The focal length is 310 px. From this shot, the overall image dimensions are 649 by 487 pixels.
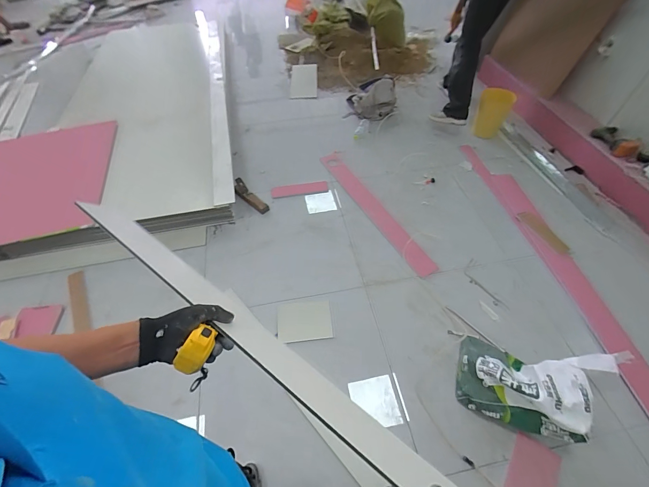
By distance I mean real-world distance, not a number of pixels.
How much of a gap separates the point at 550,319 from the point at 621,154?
767 mm

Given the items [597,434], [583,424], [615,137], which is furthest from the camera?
[615,137]

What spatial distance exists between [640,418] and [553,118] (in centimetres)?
125.3

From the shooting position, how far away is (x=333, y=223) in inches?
68.35

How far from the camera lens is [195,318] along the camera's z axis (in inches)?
19.02

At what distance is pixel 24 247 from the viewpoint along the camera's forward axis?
4.694 feet

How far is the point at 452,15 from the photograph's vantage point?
1.595 metres

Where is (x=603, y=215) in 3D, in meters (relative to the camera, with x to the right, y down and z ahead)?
(1.251, -0.125, 1.394)

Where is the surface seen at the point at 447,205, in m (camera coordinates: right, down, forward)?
(0.644, -0.200, 1.629)

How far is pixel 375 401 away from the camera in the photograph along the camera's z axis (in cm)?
123.6

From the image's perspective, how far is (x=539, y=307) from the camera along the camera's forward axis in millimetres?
1317

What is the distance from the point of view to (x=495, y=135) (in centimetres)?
164.6

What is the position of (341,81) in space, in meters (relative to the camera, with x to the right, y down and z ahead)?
(0.111, -1.080, 2.073)

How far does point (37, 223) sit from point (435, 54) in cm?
253.2

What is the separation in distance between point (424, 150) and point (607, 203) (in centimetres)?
86.0

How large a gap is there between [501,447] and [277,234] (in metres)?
1.317

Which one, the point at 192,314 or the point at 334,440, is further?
the point at 334,440

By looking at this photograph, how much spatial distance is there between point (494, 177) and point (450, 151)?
268 millimetres

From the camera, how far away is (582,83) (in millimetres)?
1483

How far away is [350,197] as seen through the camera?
178.1 cm

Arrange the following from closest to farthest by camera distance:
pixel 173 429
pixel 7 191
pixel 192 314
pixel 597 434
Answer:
pixel 173 429, pixel 192 314, pixel 597 434, pixel 7 191

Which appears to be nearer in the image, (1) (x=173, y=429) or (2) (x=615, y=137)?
(1) (x=173, y=429)

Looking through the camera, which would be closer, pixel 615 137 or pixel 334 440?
pixel 334 440
